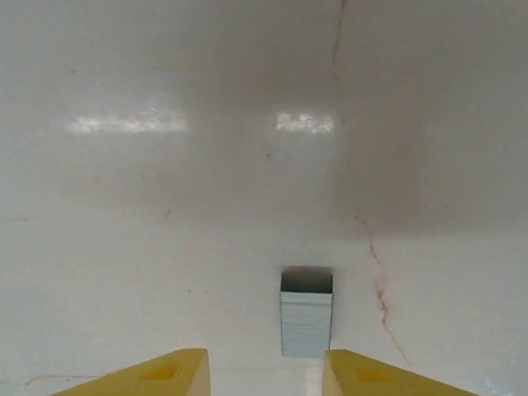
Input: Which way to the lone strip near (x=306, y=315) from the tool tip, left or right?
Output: Confirmed: right.
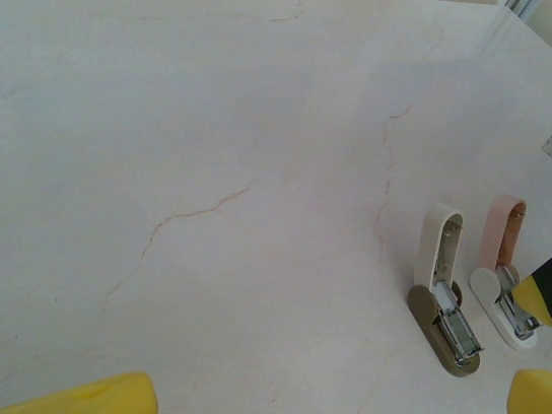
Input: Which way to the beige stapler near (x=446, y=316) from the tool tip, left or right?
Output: Confirmed: right.
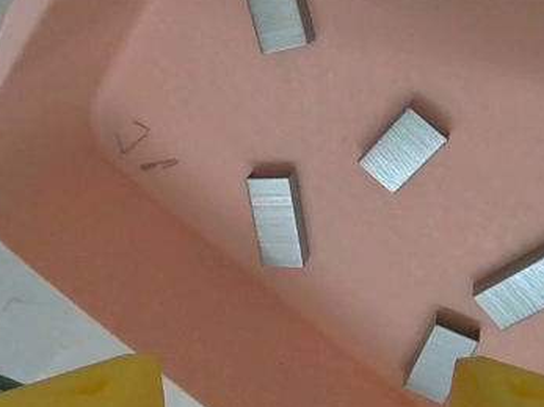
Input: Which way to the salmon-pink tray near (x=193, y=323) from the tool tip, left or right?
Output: Confirmed: left.
